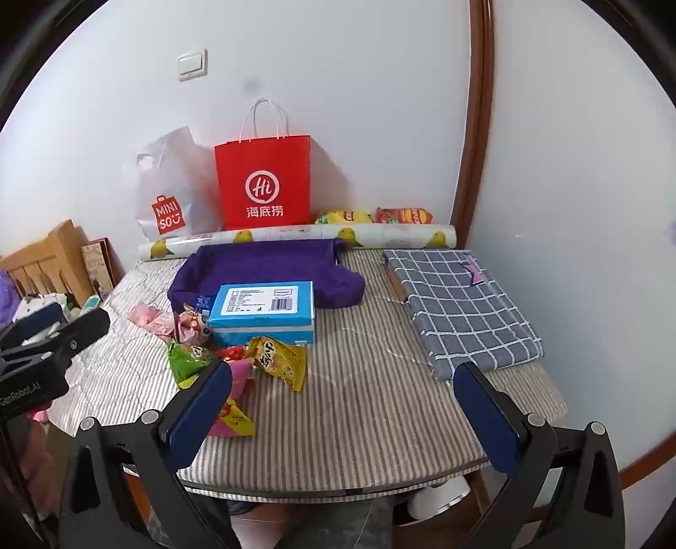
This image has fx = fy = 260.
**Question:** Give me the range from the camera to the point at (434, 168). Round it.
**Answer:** 27 inches

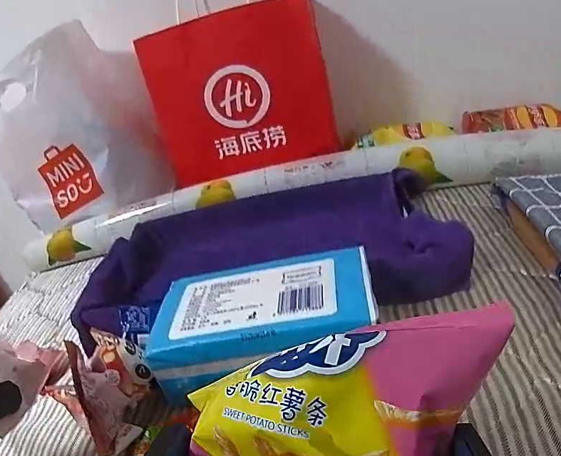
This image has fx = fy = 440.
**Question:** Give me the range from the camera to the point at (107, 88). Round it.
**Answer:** 22 inches

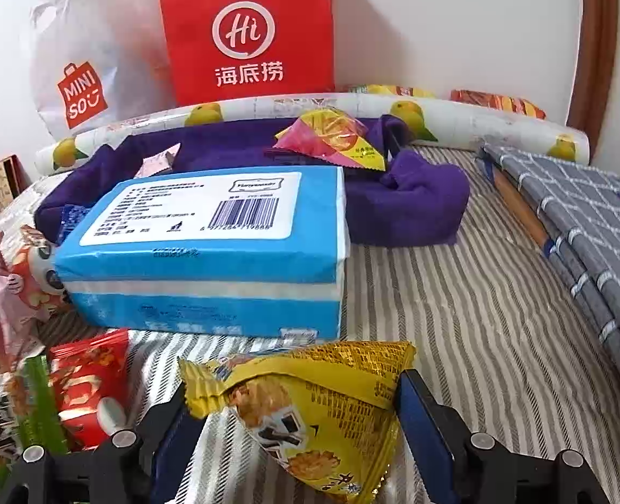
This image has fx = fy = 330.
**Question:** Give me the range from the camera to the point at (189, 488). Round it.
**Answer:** 4 inches

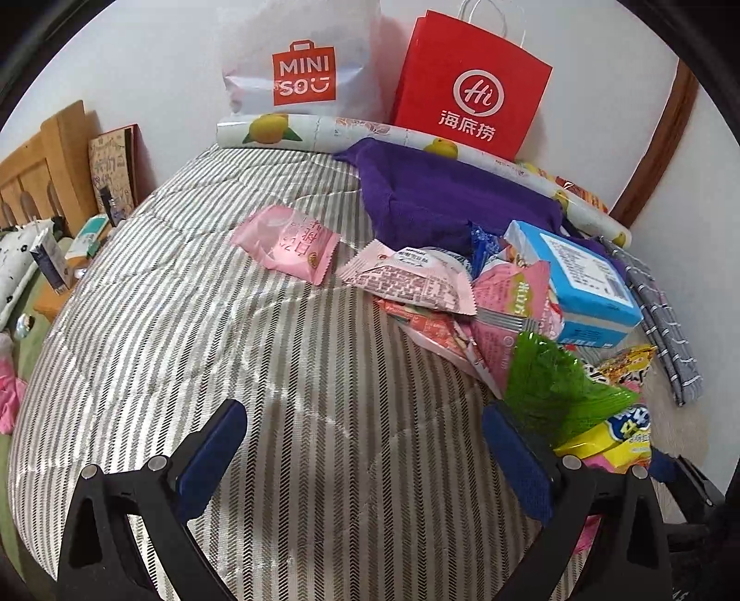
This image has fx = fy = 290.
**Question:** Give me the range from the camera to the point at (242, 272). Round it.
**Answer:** 7 inches

